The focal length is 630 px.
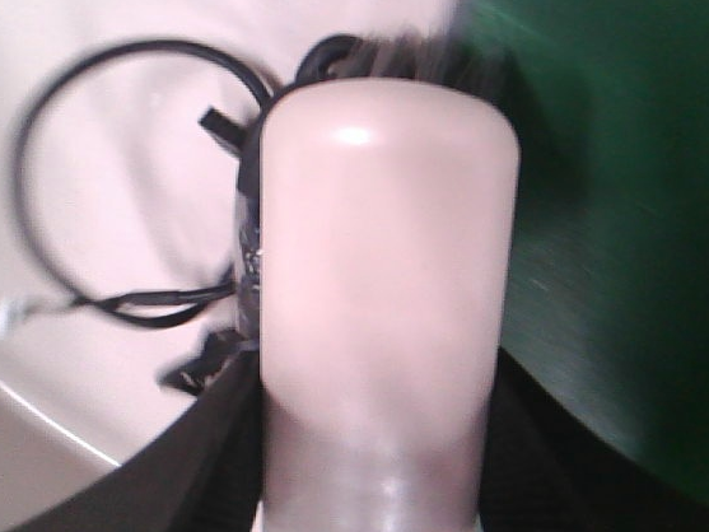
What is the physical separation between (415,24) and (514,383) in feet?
0.275

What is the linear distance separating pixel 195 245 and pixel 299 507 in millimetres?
93

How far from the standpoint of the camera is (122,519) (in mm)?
72

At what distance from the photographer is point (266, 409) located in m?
0.110

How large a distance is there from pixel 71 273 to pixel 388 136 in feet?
0.462

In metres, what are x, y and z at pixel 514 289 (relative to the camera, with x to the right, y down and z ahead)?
(0.041, 0.006, 0.162)

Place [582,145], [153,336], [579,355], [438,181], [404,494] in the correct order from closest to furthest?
[404,494]
[438,181]
[582,145]
[579,355]
[153,336]

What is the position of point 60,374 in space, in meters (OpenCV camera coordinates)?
(-0.099, 0.037, 0.219)

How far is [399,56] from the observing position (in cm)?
14.1

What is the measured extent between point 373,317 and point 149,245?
0.109 m

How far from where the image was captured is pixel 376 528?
9.8 centimetres

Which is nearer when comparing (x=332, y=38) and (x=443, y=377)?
(x=443, y=377)

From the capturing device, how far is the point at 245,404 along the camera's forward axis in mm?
102

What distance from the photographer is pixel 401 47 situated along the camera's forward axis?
0.468 feet

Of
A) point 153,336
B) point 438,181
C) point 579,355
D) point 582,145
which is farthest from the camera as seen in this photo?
point 153,336

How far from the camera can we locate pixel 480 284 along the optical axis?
3.98 inches

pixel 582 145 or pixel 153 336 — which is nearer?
pixel 582 145

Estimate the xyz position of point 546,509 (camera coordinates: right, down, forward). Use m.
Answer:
(0.025, 0.031, 0.083)

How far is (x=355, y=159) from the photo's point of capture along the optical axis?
9.3 centimetres

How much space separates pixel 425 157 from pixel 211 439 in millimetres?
51

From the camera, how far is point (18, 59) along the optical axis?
0.171 meters

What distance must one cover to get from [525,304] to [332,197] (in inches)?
3.32

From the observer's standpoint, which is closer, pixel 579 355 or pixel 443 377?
pixel 443 377
